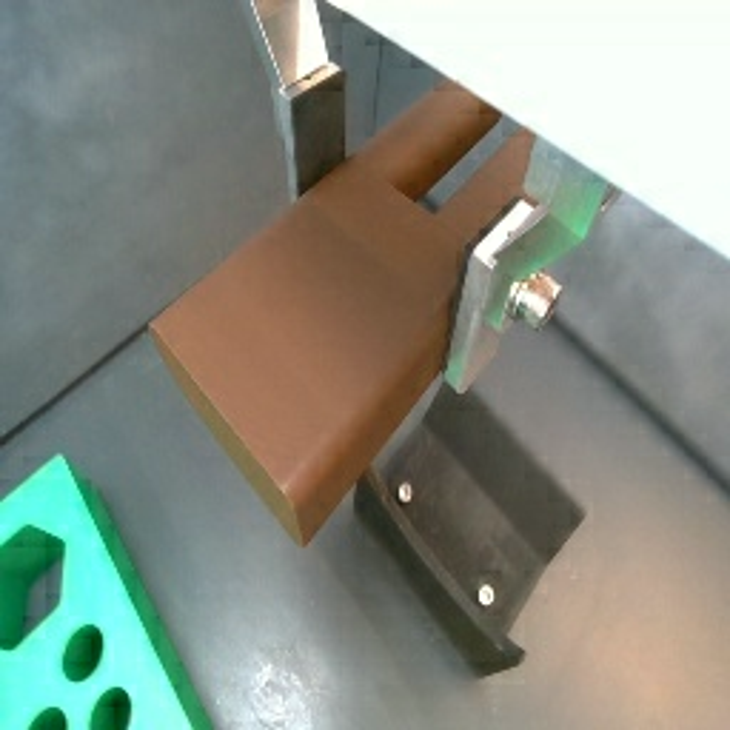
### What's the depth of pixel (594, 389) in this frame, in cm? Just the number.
38.4

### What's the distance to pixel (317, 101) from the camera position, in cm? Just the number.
14.7

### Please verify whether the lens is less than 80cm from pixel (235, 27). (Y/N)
Y

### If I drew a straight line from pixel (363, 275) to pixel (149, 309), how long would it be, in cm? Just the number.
30.6

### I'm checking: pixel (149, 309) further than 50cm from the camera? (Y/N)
N

